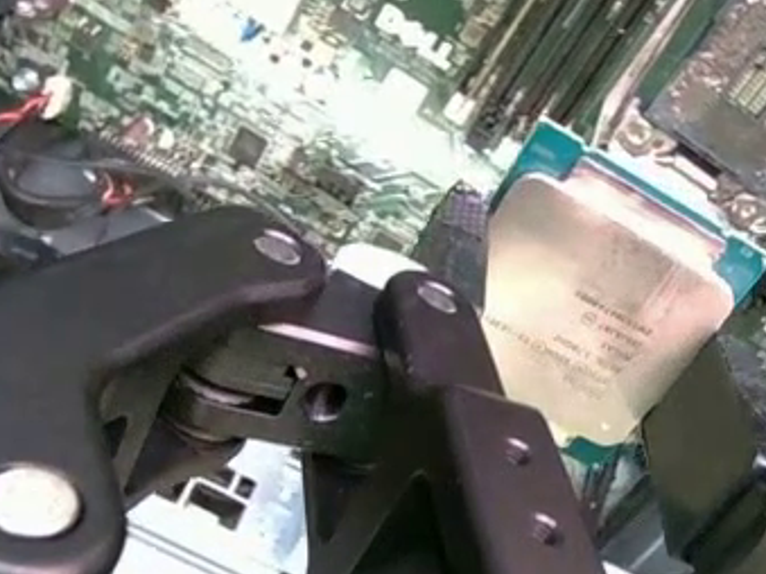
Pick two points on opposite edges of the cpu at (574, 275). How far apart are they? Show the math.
Physical size ≈ 4.2 cm
Edges: (492, 209), (685, 365)
Size in the image = √((685 - 492)² + (365 - 209)²) = 248 px
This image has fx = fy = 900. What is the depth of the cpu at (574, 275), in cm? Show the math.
Depth = focal length · physical size / size in the image = 900 · 4.2 / 248 = 15.2 cm
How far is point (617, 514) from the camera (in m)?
0.409
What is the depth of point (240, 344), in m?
0.098
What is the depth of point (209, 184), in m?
0.316
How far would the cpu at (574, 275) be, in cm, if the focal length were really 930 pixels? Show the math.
Depth = focal length · physical size / size in the image = 930 · 4.2 / 248 = 15.8 cm
